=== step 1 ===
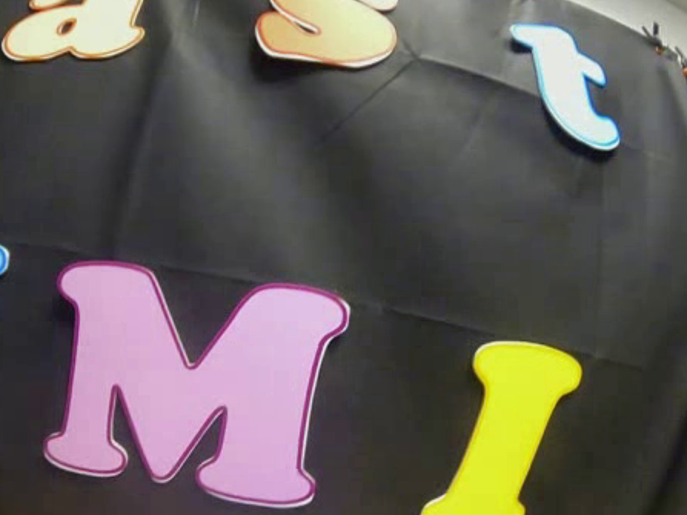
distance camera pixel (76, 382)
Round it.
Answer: The depth is 19 inches.
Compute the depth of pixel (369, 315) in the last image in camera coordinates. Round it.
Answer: I'd say 21 inches.
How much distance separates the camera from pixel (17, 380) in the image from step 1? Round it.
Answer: Approximately 19 inches.
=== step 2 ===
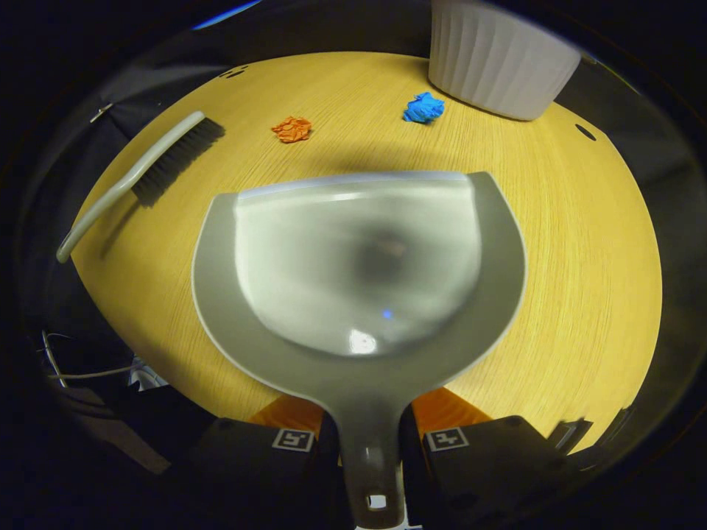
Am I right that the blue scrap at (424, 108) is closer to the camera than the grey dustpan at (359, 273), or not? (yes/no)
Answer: No
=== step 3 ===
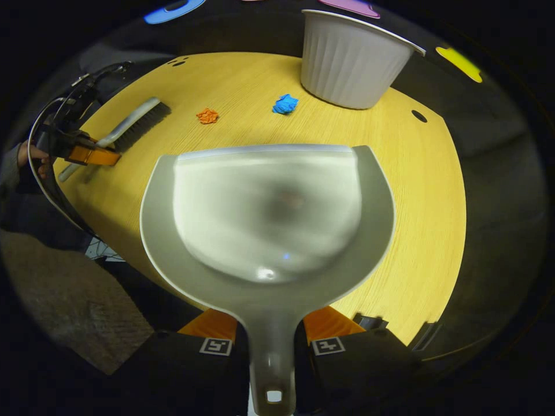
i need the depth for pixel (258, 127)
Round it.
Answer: Roughly 11 inches from the viewpoint.
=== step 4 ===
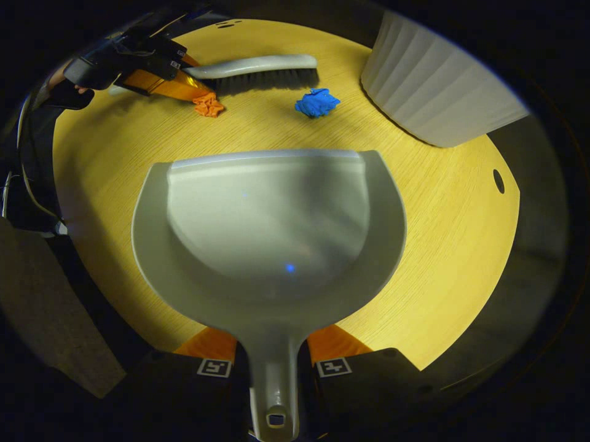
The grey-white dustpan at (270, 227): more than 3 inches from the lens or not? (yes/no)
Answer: Yes
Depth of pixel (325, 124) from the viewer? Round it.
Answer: I'd estimate 8 inches.
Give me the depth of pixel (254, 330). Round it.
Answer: Looks like 4 inches.
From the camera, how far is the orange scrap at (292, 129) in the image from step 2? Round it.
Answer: Roughly 7 inches.
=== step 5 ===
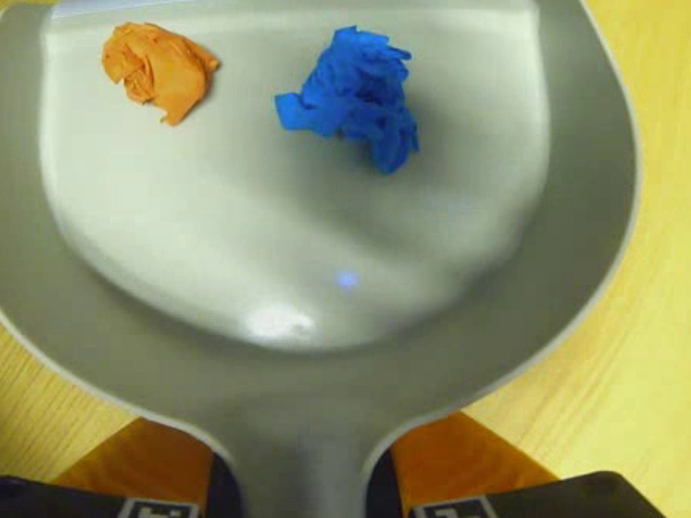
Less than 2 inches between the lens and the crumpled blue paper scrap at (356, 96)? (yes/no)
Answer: No
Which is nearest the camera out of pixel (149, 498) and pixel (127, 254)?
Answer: Pixel (149, 498) is closest.
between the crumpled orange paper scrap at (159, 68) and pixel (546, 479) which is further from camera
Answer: The crumpled orange paper scrap at (159, 68) is deeper.
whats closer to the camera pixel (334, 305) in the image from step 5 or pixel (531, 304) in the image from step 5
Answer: It's pixel (531, 304) in the image from step 5.
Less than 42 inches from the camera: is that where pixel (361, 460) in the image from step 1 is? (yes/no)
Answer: Yes
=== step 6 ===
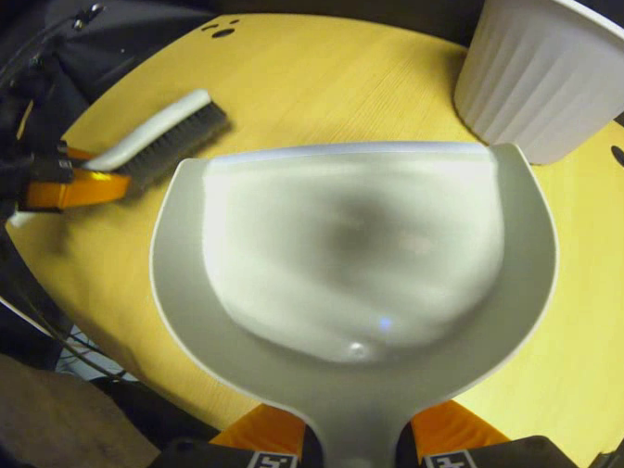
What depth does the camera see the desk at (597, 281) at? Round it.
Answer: About 8 inches.
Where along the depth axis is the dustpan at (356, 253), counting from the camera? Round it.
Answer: The depth is 6 inches.
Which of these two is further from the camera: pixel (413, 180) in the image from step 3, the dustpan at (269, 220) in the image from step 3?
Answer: Pixel (413, 180) in the image from step 3 sits farther back.
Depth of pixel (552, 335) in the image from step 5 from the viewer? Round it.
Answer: It's roughly 5 inches from the lens.
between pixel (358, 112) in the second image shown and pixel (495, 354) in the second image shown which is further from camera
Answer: Pixel (358, 112) in the second image shown is deeper.
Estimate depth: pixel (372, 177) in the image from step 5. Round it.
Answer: About 6 inches from the camera.
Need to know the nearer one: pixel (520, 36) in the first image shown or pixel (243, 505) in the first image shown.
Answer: Pixel (243, 505) in the first image shown sits closer.
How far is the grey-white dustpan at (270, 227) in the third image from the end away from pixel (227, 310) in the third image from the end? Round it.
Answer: Just about 3 inches.
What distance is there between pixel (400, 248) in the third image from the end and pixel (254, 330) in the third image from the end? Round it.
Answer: Somewhere around 4 inches.
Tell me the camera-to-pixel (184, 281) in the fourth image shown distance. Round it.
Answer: Somewhere near 5 inches.
